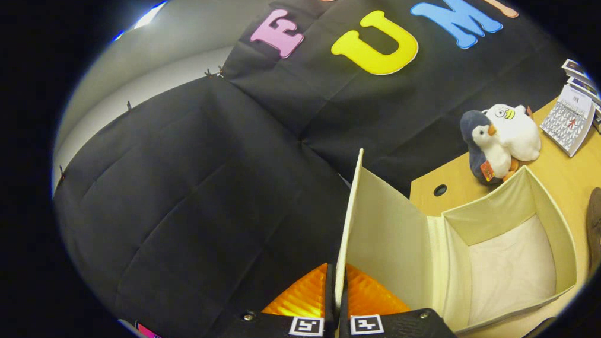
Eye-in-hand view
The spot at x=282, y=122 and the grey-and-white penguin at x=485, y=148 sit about 90.8cm from each other.
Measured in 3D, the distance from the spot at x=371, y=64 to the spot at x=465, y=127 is 50.6cm.
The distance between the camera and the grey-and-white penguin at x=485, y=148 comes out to 30.5cm.
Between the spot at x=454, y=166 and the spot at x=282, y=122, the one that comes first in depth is the spot at x=454, y=166.
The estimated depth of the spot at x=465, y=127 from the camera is 33.9cm.
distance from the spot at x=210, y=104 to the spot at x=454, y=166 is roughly 114.8cm
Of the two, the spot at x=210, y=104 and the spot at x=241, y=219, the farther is the spot at x=210, y=104.
